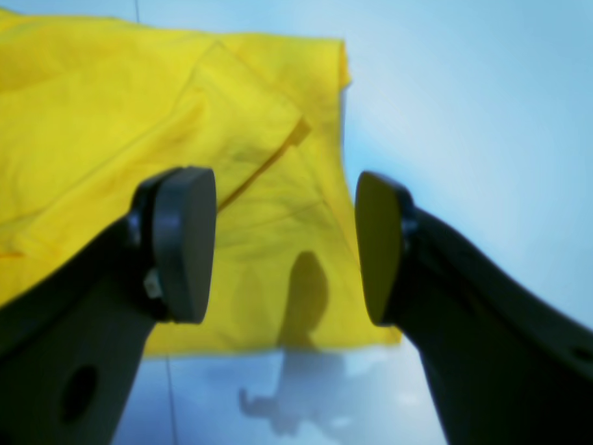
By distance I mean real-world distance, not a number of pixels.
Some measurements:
distance between the spot at (x=95, y=282) and the spot at (x=412, y=119) = 21 cm
the spot at (x=95, y=282)-the spot at (x=352, y=324) closer to camera = the spot at (x=95, y=282)
the spot at (x=61, y=102) z distance from camera = 27 cm
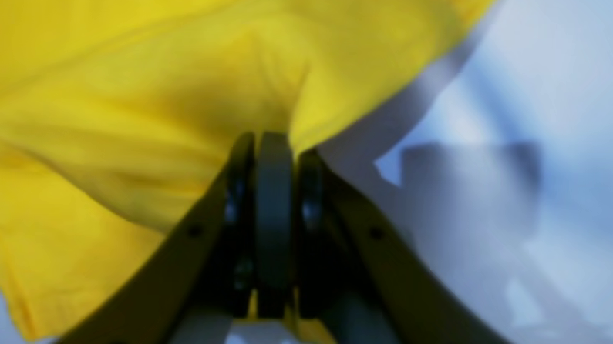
distance between the spot at (x=196, y=235) and the spot at (x=603, y=313) = 14 cm
the spot at (x=537, y=28) z distance from camera = 13 cm
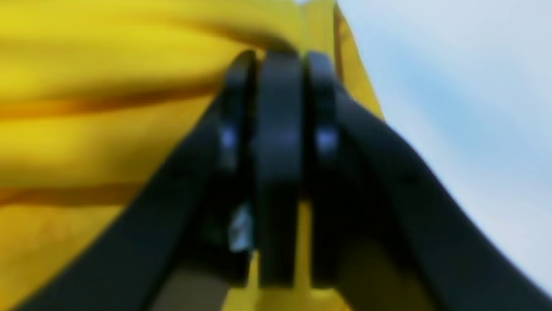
distance between the spot at (x=462, y=39) and the spot at (x=180, y=174) = 13 cm
the spot at (x=502, y=58) z distance from camera = 18 cm
